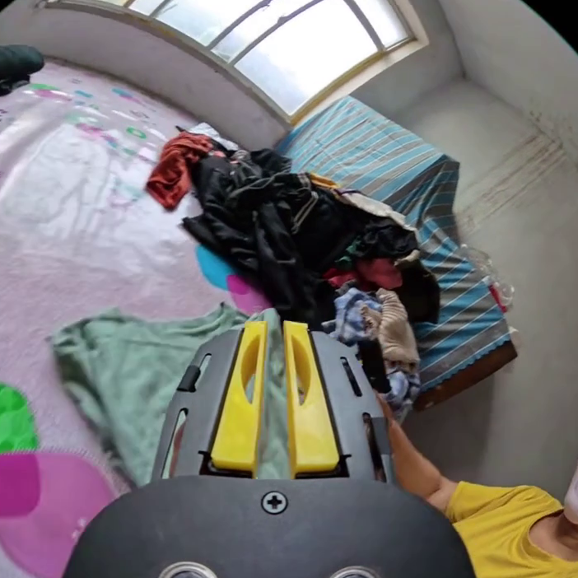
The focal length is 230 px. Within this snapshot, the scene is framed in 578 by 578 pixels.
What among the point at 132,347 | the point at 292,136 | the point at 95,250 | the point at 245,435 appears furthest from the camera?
the point at 292,136

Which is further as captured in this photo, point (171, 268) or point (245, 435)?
point (171, 268)

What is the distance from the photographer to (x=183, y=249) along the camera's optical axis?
1.462 ft

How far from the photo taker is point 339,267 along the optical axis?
2.907ft

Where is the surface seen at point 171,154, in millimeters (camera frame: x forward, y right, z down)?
(535, -307, -383)

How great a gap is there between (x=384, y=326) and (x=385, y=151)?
4.319 ft

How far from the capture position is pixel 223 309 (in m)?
0.409

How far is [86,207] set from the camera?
30.0cm

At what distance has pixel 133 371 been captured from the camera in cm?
19.9

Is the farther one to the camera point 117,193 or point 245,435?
point 117,193

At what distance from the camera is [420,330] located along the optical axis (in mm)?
1136

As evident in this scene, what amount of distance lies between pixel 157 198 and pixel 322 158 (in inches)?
58.64

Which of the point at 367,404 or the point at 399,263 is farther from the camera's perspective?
the point at 399,263

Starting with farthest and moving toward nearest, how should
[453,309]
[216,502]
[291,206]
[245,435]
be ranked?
[453,309] > [291,206] > [245,435] > [216,502]

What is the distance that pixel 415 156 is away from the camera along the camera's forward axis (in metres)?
1.246

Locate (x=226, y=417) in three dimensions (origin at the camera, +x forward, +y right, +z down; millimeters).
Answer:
(67, -21, 42)

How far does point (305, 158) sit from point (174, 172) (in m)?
1.477

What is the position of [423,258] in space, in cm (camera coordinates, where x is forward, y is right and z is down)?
(118.2, 74.7, -18.8)

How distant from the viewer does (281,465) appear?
275 millimetres

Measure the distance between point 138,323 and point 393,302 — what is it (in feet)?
2.247

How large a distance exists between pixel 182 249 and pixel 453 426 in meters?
1.790

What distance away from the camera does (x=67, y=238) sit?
0.790 feet

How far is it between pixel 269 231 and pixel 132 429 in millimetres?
551
